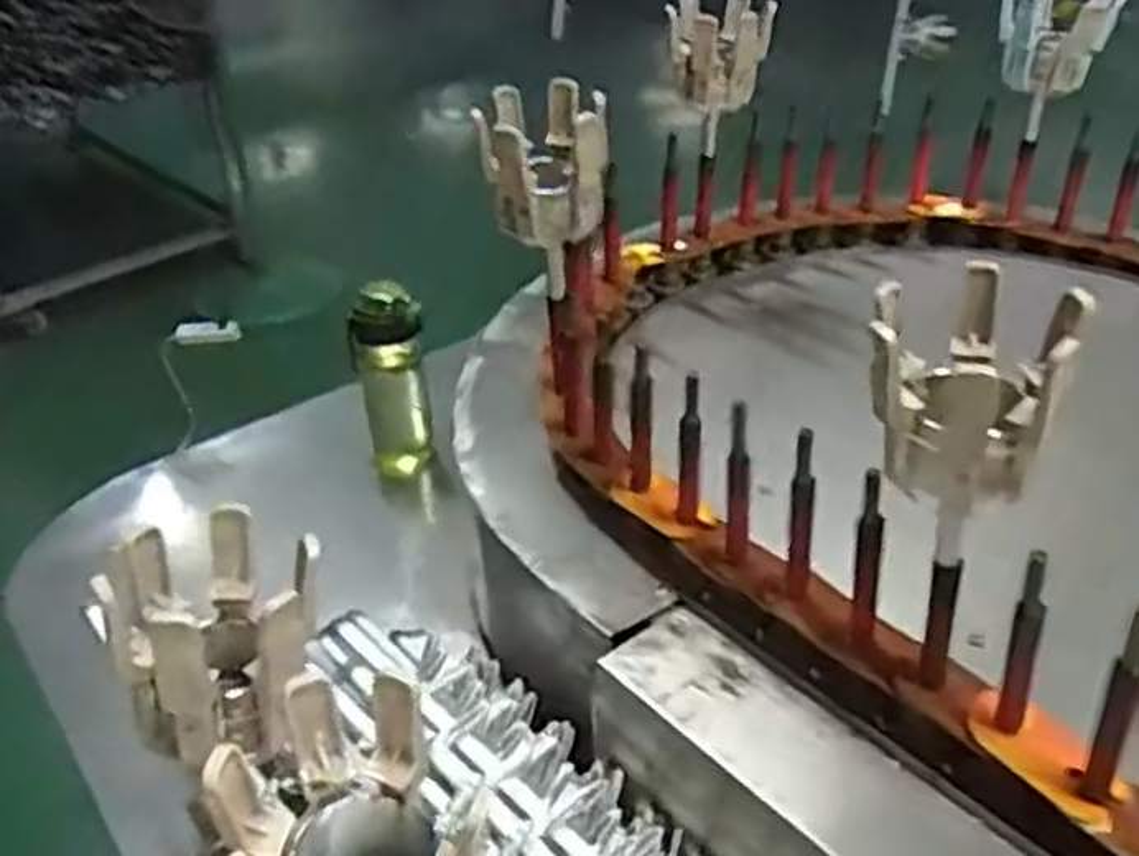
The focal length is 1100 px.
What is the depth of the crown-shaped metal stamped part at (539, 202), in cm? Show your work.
Edges: (496, 86), (559, 299)
True span: about 16.6 cm
Span in the image = sqrt((559 - 496)^2 + (299 - 86)^2) = 222 px
Depth = focal length * true span / span in the image = 1100 * 16.6 / 222 = 82.3 cm
